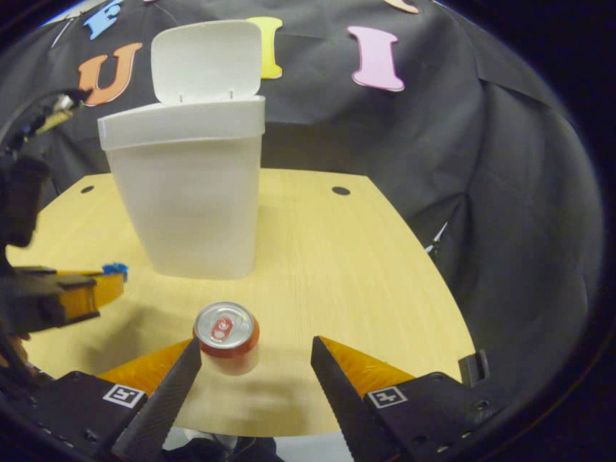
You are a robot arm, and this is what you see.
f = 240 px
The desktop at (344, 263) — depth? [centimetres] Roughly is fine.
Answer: 42
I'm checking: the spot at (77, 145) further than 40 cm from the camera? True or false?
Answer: true
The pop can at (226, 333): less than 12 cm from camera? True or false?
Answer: false
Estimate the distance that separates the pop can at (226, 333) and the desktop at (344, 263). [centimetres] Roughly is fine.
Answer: 28
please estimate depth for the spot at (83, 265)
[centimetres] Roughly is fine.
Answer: 28
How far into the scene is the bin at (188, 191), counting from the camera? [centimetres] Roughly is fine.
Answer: 24
